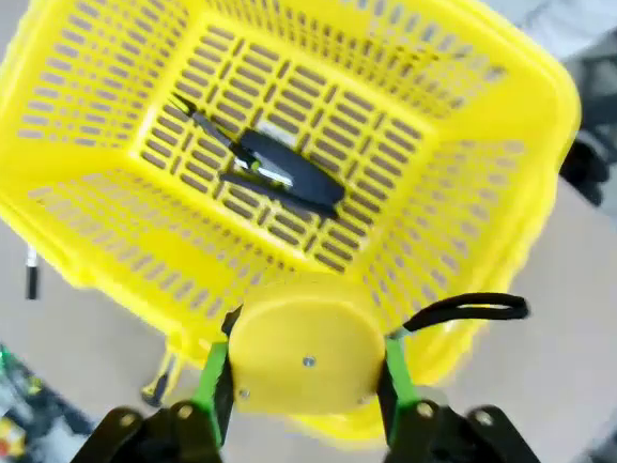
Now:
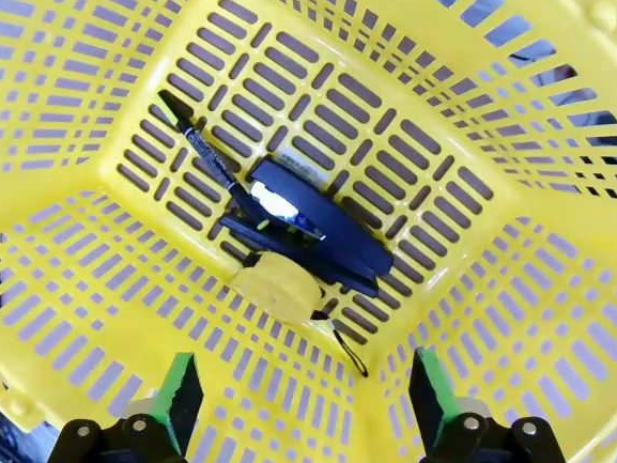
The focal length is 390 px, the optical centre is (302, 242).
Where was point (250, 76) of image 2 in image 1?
[234, 76]
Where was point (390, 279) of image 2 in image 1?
[354, 211]
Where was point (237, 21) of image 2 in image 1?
[221, 39]
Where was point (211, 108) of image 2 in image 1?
[207, 101]
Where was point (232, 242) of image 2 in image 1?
[231, 198]
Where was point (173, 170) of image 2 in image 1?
[183, 150]
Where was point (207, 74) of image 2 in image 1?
[203, 78]
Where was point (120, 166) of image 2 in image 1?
[143, 153]
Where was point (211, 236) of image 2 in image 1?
[214, 196]
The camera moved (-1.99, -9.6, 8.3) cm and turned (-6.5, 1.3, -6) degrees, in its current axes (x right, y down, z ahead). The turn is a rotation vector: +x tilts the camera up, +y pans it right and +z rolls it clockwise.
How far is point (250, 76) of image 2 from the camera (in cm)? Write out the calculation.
Match in image 1: (234, 76)
Lens distortion: too large to triangulate
Depth: about 25.7 cm
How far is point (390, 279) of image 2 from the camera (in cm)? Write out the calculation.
Match in image 1: (354, 211)
Lens distortion: small
Without the rotation = (354, 211) rotated by (6.5, -1.3, 6) degrees = (351, 171)
Shift in y = 171 - 279 = -108 px
Pixels from centre = 171 - 242 = -71 px
Depth = (focal length * move down - pixels from centre * move ahead) / shift = (390 * (-9.6) - (-71) * 8.3) / (-108) = (-3744 - (-589.3)) / (-108) = -3154.7 / (-108) = 29.2 cm
